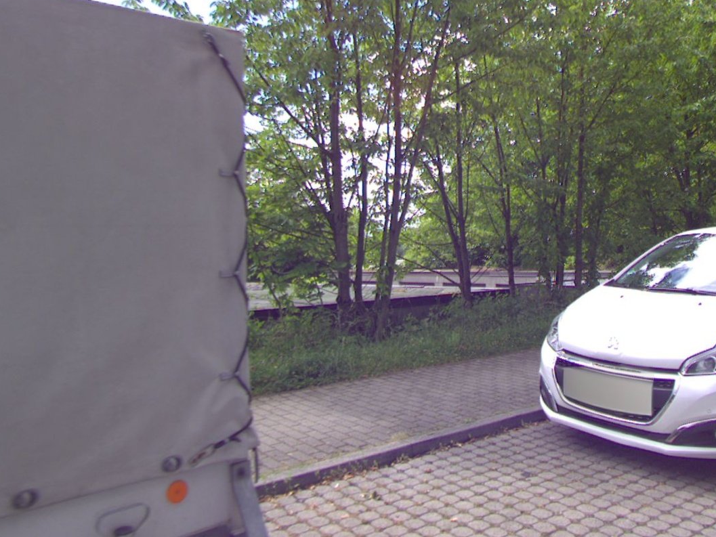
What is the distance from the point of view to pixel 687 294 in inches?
172

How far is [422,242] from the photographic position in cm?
1115

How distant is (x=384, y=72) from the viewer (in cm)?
864

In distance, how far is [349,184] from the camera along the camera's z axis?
9.07 meters

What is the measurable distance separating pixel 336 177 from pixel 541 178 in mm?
3398

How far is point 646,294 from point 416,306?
697cm

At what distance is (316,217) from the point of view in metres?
8.59

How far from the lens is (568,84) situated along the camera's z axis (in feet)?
33.0

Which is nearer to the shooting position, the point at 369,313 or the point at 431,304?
the point at 369,313

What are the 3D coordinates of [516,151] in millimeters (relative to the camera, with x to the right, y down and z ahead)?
(2955, -2088, 12119)

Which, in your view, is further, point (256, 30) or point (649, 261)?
point (649, 261)

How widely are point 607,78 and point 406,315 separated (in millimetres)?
4962

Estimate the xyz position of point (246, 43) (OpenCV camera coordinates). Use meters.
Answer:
(-0.35, -0.69, 2.13)

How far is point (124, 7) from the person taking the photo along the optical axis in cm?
190

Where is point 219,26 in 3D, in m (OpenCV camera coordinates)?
(-0.42, -0.72, 2.08)

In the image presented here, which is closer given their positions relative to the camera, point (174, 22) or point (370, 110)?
point (174, 22)

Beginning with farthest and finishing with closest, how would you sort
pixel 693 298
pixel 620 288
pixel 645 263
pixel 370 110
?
pixel 370 110 → pixel 645 263 → pixel 620 288 → pixel 693 298

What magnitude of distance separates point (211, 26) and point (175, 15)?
0.12 meters

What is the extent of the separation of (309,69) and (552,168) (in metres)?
5.21

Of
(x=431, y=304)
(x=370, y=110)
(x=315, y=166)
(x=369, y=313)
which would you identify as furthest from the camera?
(x=431, y=304)

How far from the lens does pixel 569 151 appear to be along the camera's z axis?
10.6 metres

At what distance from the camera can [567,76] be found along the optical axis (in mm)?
9542

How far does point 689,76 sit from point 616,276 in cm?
877
